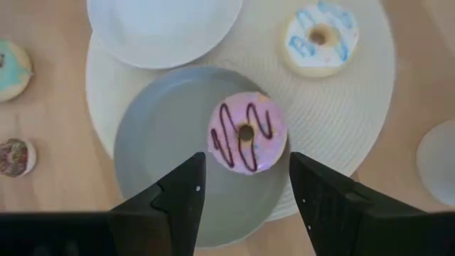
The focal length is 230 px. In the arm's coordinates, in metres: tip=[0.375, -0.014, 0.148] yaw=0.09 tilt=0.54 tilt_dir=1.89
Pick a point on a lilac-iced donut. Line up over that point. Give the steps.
Lilac-iced donut: pixel (247, 137)
Going straight down, the gripper lands at: (253, 167)
Offset right in the image ≈ -0.005 m
Offset up in the image ≈ 0.023 m
Image right, in the arm's axes = (cos(yaw), sin(yaw)) = (cos(0.09), sin(0.09)) = (0.996, 0.090)
Image up, in the arm's axes = (-sin(yaw), cos(yaw)) = (-0.090, 0.996)
Move = offset right × image right + offset up × image up = -0.005 × (0.996, 0.090) + 0.023 × (-0.090, 0.996) = (-0.007, 0.022) m
Goal = tip + move = (0.375, -0.014) + (-0.007, 0.022) = (0.368, 0.008) m
Length of the move = √((-0.007)² + 0.022²) = 0.023 m
Lined up to begin with (within 0.02 m)? 0.023 ≥ 0.02, so no
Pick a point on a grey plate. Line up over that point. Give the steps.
Grey plate: pixel (161, 134)
Going straight down, the gripper lands at: (253, 167)
Offset right in the image ≈ -0.106 m
Offset up in the image ≈ 0.037 m
Image right, in the arm's axes = (cos(yaw), sin(yaw)) = (cos(0.09), sin(0.09)) = (0.996, 0.090)
Image up, in the arm's axes = (-sin(yaw), cos(yaw)) = (-0.090, 0.996)
Move = offset right × image right + offset up × image up = -0.106 × (0.996, 0.090) + 0.037 × (-0.090, 0.996) = (-0.109, 0.027) m
Goal = tip + move = (0.375, -0.014) + (-0.109, 0.027) = (0.266, 0.013) m
Length of the move = √((-0.109)² + 0.027²) = 0.112 m
Lined up to begin with (within 0.02 m)? 0.112 ≥ 0.02, so no
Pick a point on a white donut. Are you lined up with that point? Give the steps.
White donut: pixel (318, 45)
Going straight down, the gripper lands at: (253, 167)
Offset right in the image ≈ 0.069 m
Offset up in the image ≈ 0.125 m
Image right, in the arm's axes = (cos(yaw), sin(yaw)) = (cos(0.09), sin(0.09)) = (0.996, 0.090)
Image up, in the arm's axes = (-sin(yaw), cos(yaw)) = (-0.090, 0.996)
Move = offset right × image right + offset up × image up = 0.069 × (0.996, 0.090) + 0.125 × (-0.090, 0.996) = (0.057, 0.131) m
Goal = tip + move = (0.375, -0.014) + (0.057, 0.131) = (0.432, 0.117) m
Length of the move = √(0.057² + 0.131²) = 0.143 m
Lined up (within 0.02 m)? 0.143 ≥ 0.02, so no
